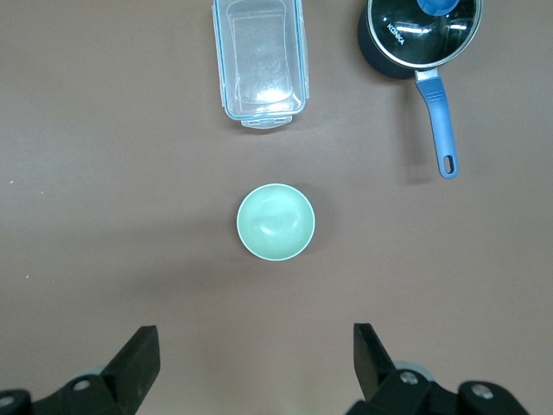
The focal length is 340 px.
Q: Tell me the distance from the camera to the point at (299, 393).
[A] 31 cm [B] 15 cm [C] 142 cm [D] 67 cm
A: D
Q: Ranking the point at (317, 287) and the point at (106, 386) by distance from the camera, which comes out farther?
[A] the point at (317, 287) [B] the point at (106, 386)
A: A
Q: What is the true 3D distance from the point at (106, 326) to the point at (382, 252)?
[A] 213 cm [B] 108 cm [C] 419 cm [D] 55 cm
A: D
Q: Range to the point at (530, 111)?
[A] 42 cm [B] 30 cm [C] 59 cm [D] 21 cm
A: C
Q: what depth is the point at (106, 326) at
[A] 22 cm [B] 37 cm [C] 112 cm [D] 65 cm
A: D
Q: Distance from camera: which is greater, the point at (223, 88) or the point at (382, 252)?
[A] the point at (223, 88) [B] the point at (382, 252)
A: B
